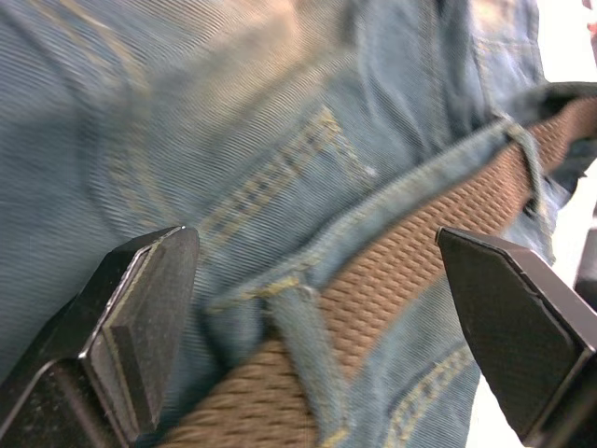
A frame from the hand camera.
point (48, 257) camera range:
8.7 centimeters
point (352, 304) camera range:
11.9 centimeters
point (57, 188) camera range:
8.9 centimeters
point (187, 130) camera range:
11.0 centimeters
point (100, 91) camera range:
9.4 centimeters
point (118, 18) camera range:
9.9 centimeters
